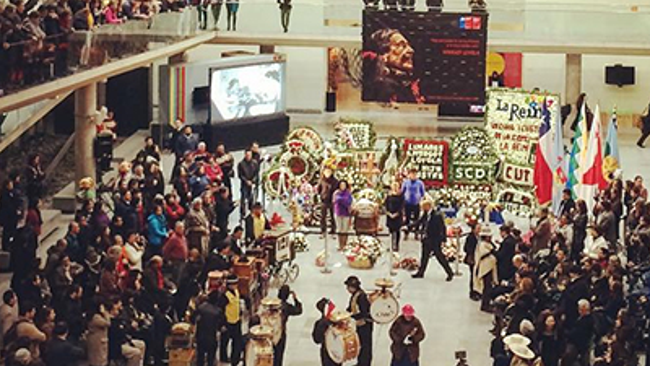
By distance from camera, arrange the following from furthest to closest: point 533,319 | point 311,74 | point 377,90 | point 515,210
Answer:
point 311,74 > point 377,90 > point 515,210 > point 533,319

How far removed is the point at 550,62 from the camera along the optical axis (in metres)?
45.4

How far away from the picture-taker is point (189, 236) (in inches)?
1011

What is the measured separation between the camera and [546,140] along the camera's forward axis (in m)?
30.1

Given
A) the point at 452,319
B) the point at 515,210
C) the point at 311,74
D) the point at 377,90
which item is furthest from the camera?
the point at 311,74

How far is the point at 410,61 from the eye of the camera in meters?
37.1

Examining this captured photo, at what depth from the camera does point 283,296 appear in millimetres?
20338

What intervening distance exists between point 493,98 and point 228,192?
21.0ft

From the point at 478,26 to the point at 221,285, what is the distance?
57.1 feet

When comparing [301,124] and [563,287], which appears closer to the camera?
[563,287]

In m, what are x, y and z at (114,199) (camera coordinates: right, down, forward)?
(-3.34, 0.26, 26.55)

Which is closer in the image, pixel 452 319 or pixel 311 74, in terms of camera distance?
pixel 452 319

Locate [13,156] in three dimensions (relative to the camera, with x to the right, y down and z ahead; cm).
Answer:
(-679, -57, 3659)

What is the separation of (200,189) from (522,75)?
1852 cm

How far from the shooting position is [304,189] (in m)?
30.1

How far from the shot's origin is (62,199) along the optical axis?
32.5 metres

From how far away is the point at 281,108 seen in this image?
129 feet

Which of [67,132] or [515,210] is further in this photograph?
[67,132]

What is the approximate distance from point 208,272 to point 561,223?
6798 mm

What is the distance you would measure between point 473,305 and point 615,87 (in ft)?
66.5

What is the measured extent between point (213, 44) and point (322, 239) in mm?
13554

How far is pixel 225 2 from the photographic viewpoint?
40.2 metres

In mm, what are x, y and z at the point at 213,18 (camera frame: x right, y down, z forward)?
(-2667, -3933, 40151)
